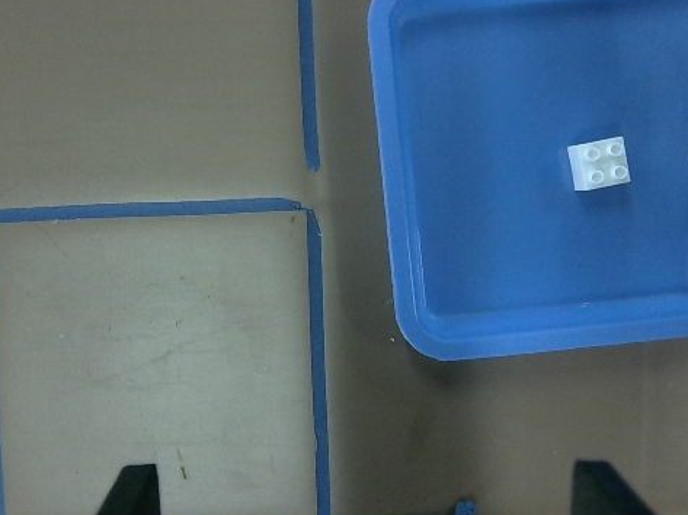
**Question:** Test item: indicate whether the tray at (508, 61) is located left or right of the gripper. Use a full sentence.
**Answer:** To bring the tool in line with the tray, nudge it right.

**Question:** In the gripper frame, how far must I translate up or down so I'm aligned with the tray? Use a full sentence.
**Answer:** In the end effector frame, the vertical misalignment between the approach axis and the tray is 0.139 meters up.

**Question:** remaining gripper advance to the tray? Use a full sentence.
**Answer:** The forward offset of the tray from the gripper's fingertips along the tool axis is 0.339 meters.

